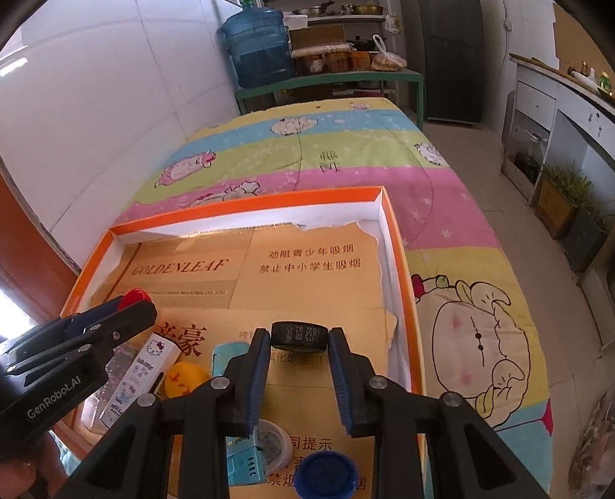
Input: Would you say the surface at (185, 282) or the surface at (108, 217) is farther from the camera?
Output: The surface at (108, 217), I'd say.
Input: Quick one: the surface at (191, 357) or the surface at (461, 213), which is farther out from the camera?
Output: That's the surface at (461, 213).
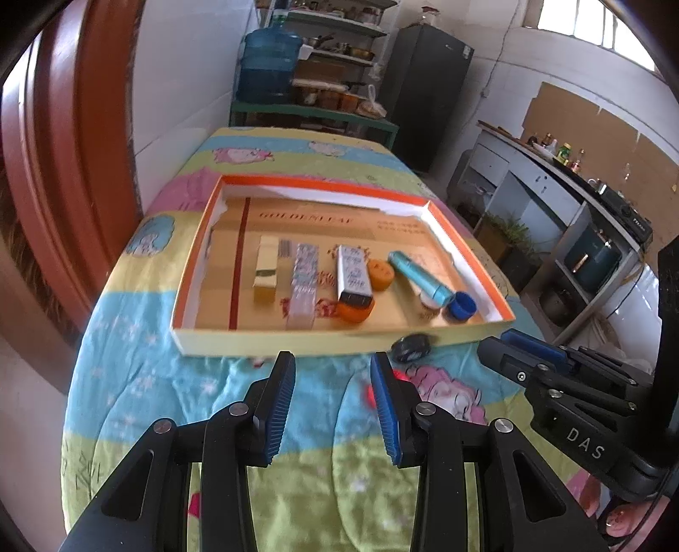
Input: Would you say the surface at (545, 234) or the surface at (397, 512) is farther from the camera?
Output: The surface at (545, 234), I'd say.
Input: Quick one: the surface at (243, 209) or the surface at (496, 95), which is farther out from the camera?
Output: That's the surface at (496, 95).
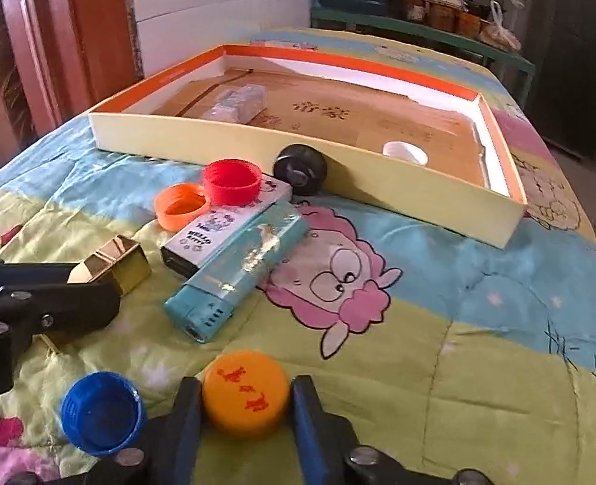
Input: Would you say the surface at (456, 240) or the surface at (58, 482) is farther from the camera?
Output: The surface at (456, 240), I'd say.
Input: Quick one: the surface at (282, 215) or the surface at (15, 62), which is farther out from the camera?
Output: That's the surface at (15, 62).
